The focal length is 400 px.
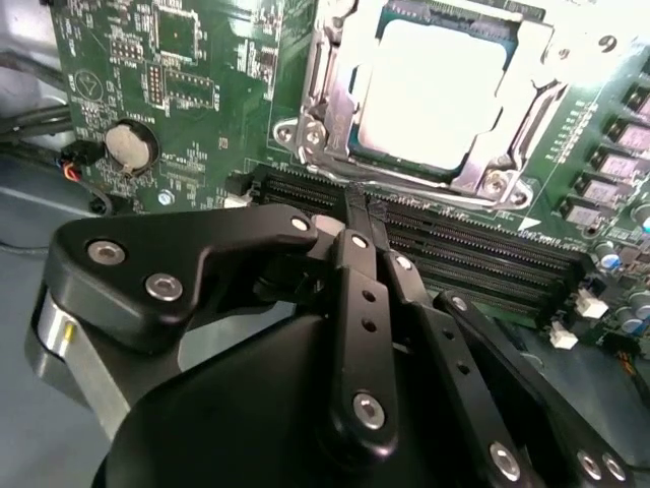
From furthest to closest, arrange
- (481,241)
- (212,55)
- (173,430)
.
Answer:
1. (481,241)
2. (212,55)
3. (173,430)

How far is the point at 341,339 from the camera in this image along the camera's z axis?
2.94 inches

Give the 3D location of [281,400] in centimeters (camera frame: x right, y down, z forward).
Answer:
(-0.7, 2.6, 6.6)

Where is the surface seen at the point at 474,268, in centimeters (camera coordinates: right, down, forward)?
(6.6, 1.2, 17.6)

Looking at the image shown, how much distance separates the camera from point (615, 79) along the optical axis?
12.5 centimetres

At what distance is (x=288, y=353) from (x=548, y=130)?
12.0 centimetres

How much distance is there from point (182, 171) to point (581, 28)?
0.511 feet

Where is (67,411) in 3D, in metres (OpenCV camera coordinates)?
(-0.081, 0.053, 0.126)

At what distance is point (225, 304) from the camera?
10.1 cm

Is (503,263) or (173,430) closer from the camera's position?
(173,430)

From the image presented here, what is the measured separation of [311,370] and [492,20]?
0.114m

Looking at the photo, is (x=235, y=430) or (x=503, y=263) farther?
(x=503, y=263)

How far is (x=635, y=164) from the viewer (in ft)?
0.435

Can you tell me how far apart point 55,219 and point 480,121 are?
0.192 metres

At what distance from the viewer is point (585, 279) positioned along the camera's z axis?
0.155 metres

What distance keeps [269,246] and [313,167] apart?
68 millimetres

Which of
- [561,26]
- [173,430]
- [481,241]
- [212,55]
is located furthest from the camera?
[481,241]

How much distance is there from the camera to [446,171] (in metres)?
0.148

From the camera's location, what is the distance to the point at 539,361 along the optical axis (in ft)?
0.578

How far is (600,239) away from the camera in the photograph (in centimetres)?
15.7

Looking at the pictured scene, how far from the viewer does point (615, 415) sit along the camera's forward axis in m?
0.162

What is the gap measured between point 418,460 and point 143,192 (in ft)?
0.563

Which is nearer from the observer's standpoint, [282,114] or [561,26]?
[561,26]
